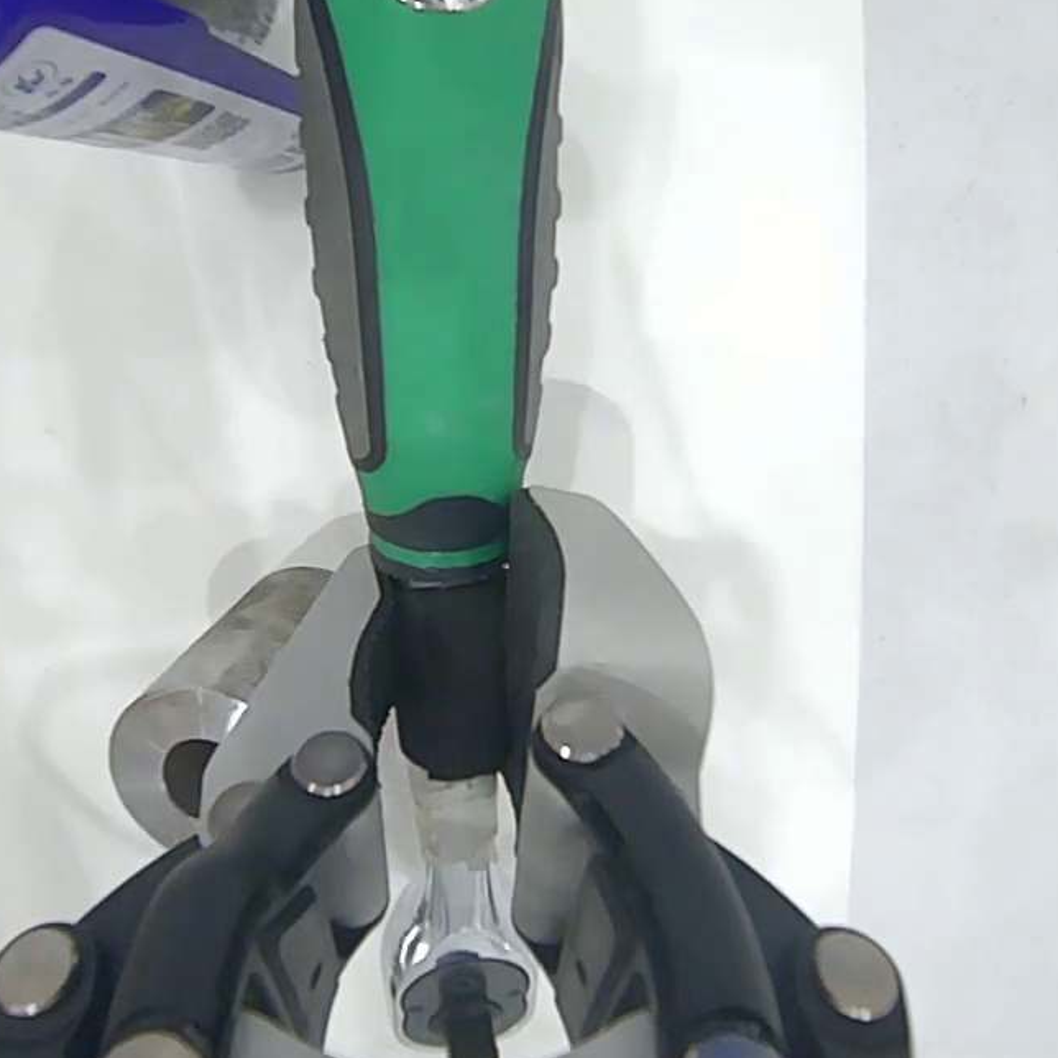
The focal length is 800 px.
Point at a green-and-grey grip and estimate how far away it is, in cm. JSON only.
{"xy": [427, 55], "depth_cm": 7.5}
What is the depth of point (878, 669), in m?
0.731
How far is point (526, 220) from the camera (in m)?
0.087
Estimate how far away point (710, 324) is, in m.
0.139
